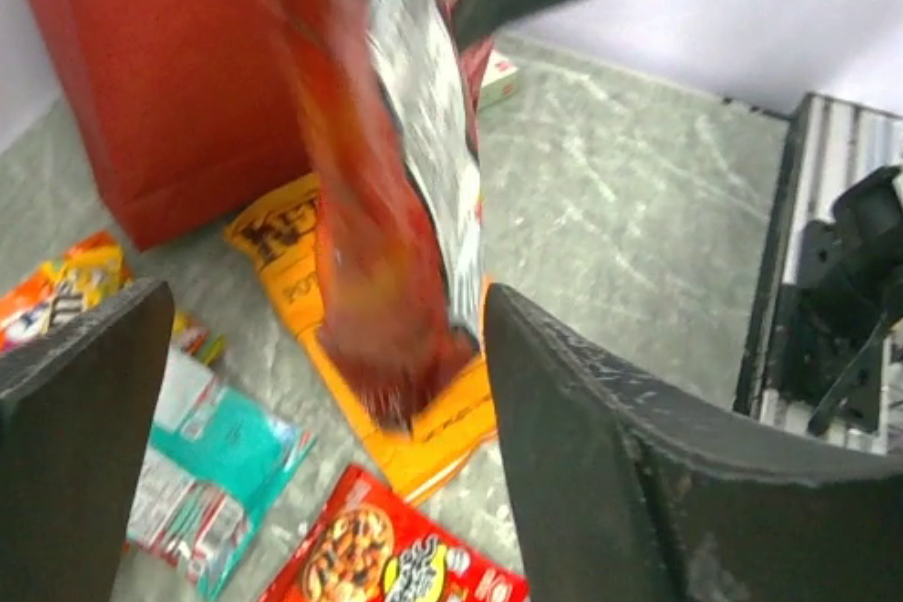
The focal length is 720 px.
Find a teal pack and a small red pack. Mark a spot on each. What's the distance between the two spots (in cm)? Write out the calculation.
Teal pack: at (223, 456), depth: about 49.5 cm
Small red pack: at (378, 579), depth: about 45.1 cm
Offset across the image: about 12.3 cm
Depth offset = 49.5 - 45.1 = 4.4 cm
Straight-line distance = sqrt(offset across the image^2 + depth offset^2) = sqrt(12.3^2 + 4.4^2) = 13.1 cm
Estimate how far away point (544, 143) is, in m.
0.730
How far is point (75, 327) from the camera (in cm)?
11.3
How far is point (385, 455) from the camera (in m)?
0.521
